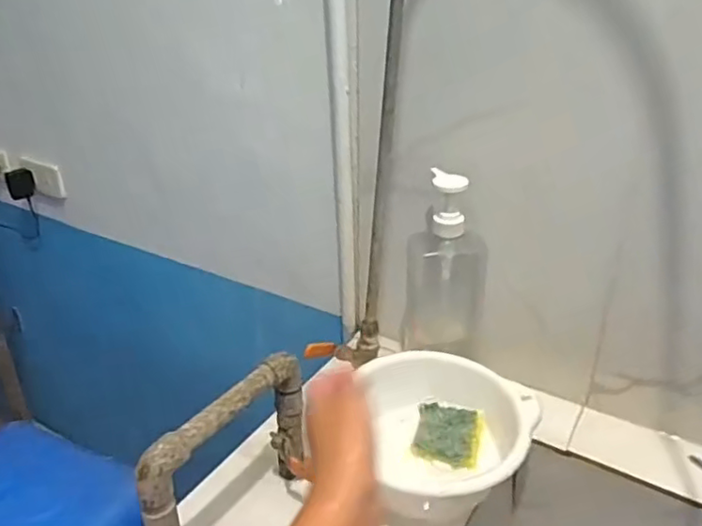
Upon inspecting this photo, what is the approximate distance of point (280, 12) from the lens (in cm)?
79.0

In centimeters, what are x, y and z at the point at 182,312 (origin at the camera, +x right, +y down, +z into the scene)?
(-32.9, 9.7, 119.8)

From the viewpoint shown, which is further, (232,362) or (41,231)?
(41,231)

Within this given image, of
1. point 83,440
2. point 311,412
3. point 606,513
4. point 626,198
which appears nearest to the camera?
point 311,412

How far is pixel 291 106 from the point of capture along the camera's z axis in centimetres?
84.7

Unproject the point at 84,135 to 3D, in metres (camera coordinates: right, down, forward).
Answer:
(-0.483, -0.231, 1.109)

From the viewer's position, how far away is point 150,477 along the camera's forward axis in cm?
47.8

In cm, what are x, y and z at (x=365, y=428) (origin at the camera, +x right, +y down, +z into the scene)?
(0.9, 10.5, 38.9)

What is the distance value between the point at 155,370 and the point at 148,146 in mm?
514

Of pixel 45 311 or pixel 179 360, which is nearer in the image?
pixel 179 360

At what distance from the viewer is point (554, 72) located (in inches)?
24.23

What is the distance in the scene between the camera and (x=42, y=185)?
4.059 feet

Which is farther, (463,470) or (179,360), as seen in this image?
(179,360)

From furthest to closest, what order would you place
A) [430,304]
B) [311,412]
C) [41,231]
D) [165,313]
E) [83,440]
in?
[83,440] > [41,231] > [165,313] > [430,304] > [311,412]

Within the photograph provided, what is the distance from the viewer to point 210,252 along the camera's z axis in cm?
108.7

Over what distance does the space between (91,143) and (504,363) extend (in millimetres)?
815

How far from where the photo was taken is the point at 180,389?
50.17 inches

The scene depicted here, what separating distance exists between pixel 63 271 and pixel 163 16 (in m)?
0.756

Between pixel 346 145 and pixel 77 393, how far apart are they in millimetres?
1115

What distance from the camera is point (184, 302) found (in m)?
1.182

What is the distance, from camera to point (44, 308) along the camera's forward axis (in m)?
1.528

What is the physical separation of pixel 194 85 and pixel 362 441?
0.686 meters

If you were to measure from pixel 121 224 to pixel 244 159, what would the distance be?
1.295 ft
